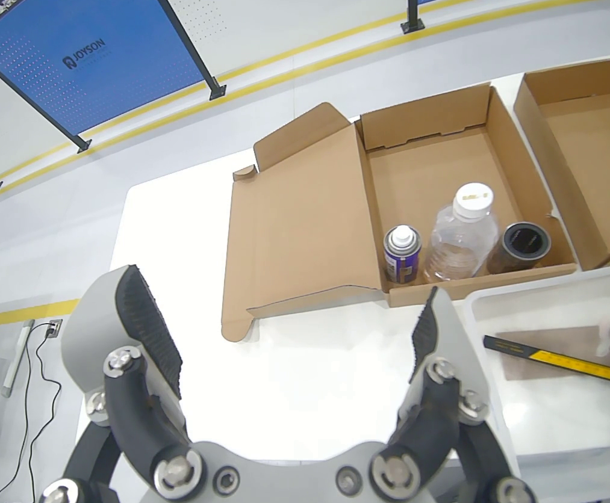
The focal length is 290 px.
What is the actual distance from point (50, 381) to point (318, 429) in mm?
1888

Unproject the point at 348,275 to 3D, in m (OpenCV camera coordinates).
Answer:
(0.059, 0.033, 0.396)

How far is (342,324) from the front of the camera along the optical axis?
421 millimetres

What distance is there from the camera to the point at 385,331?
0.40 m

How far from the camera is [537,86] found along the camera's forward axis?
466 mm

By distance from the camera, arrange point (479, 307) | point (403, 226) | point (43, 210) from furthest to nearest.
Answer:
point (43, 210) > point (479, 307) > point (403, 226)

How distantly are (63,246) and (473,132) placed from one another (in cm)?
253.9

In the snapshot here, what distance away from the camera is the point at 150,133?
2.38 meters

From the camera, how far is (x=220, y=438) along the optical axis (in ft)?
1.29

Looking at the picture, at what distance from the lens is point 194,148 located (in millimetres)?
2112

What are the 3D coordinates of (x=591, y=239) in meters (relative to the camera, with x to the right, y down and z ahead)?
(0.346, -0.016, 0.339)

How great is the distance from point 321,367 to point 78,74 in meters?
2.95

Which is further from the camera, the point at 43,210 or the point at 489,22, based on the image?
the point at 43,210

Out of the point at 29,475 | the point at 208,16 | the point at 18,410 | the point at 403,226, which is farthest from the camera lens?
the point at 208,16

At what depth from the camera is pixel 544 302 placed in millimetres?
361

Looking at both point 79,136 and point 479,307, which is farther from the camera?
point 79,136

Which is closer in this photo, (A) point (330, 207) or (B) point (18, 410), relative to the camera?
(A) point (330, 207)

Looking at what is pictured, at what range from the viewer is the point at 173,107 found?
243.7 centimetres

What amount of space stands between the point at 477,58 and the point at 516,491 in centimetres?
228.8

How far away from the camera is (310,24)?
208.7 cm

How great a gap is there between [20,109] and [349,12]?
9.205 ft

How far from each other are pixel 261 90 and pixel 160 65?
31.83 inches

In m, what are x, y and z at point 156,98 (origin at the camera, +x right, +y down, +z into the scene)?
(-1.241, -1.282, 2.437)
